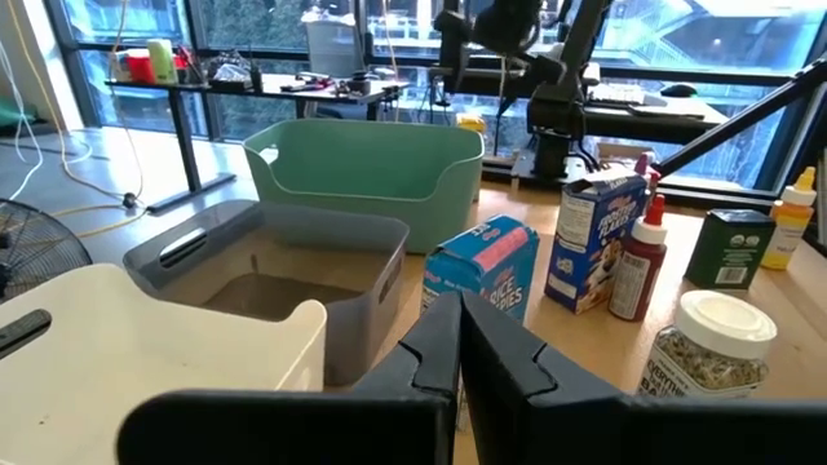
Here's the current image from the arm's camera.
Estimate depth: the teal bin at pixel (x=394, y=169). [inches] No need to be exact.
About 24 in
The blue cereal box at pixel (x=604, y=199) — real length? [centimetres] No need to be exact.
About 13 cm
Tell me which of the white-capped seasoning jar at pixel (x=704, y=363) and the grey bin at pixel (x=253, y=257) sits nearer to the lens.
The white-capped seasoning jar
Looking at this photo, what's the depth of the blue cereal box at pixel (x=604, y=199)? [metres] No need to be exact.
About 0.35 m
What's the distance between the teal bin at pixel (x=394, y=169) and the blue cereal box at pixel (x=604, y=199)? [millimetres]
About 324 mm
